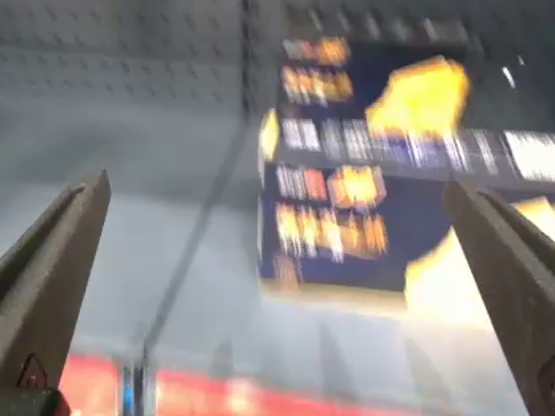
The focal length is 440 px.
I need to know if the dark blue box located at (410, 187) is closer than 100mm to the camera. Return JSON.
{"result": false}
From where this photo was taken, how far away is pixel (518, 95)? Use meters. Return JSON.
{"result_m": 0.382}
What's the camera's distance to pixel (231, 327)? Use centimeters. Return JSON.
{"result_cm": 26.1}
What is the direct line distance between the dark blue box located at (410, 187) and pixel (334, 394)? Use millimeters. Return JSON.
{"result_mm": 116}
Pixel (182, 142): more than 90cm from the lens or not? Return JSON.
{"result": false}
